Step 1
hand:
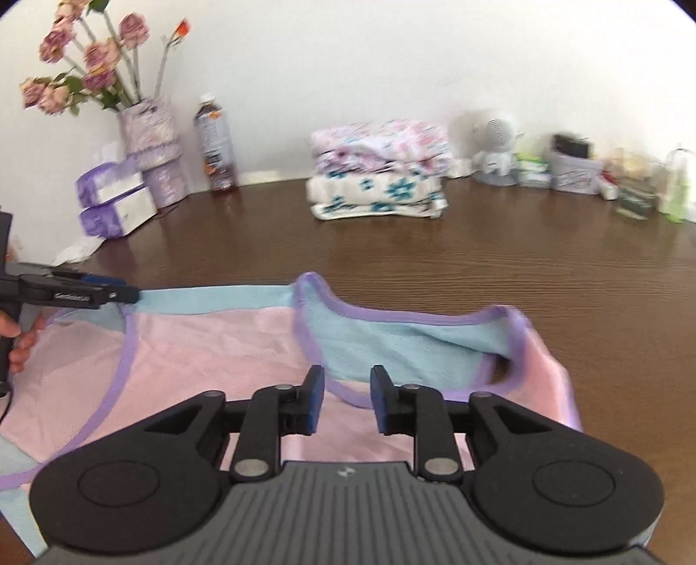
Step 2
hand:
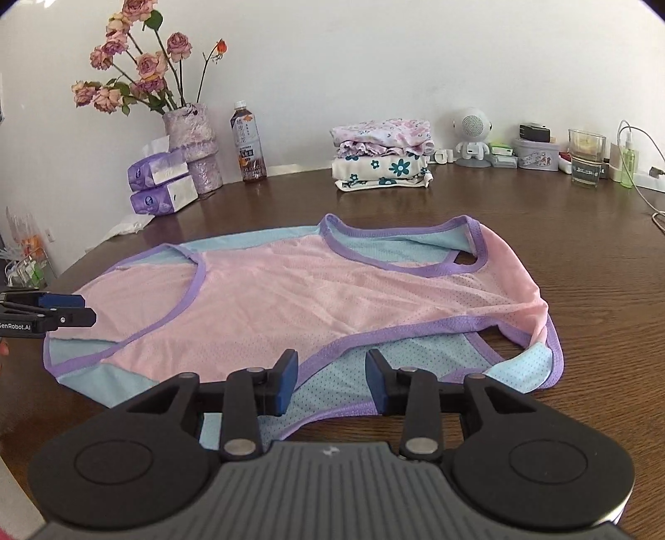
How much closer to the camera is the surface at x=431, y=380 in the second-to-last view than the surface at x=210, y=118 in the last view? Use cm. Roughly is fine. 53 centimeters
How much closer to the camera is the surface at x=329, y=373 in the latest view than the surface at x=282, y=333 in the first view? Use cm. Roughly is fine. 4 centimeters
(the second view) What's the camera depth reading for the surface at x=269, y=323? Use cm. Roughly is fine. 24 centimeters
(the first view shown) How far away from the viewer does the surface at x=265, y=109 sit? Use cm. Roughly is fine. 56 centimeters
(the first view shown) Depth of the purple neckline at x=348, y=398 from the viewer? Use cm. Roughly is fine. 18 centimeters
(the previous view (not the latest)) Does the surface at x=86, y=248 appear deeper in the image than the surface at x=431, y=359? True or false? true
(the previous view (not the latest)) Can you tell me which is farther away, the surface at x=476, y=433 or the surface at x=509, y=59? the surface at x=509, y=59
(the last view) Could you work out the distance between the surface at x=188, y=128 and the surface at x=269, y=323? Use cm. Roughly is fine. 65 centimeters
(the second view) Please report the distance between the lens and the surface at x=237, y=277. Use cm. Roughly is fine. 31 centimeters
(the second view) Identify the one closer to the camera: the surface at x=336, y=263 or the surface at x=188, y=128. the surface at x=336, y=263
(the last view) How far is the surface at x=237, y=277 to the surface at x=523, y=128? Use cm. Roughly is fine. 68 centimeters
